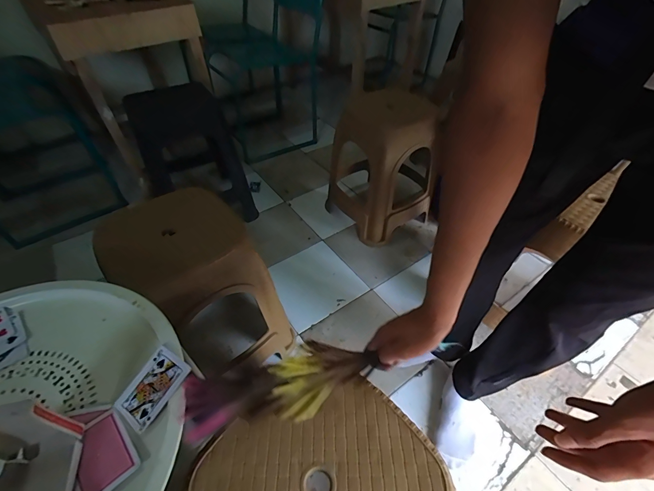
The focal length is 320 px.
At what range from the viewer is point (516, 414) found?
33.02 inches

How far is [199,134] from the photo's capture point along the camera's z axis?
4.509ft

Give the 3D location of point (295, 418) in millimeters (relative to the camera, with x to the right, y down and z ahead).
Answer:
(-42, 227, 423)

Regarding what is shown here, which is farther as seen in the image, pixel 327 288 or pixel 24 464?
pixel 327 288

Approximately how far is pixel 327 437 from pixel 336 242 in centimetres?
89.3

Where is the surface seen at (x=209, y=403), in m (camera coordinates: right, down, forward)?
(-0.142, 0.190, 0.390)

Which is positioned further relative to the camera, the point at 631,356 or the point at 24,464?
the point at 631,356

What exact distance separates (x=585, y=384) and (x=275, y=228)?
3.631 ft

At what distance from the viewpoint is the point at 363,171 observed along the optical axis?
1.434m

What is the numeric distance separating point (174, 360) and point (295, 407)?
0.168 meters

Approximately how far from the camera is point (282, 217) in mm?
1354

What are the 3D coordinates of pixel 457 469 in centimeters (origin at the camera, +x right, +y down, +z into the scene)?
(30.1, 51.7, 74.7)

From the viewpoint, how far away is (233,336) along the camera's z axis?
972mm

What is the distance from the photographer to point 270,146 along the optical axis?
5.509 ft

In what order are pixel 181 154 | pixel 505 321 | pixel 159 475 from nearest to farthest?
pixel 159 475 → pixel 505 321 → pixel 181 154

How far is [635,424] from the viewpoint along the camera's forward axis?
0.265m

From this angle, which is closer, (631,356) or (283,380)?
(283,380)

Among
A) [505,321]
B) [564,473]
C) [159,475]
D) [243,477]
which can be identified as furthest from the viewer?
[564,473]

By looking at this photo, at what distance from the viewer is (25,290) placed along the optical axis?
1.625ft

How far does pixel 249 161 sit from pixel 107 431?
136.9cm

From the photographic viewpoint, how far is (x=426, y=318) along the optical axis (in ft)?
1.381

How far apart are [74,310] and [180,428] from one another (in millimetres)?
265

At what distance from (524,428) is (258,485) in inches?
29.55
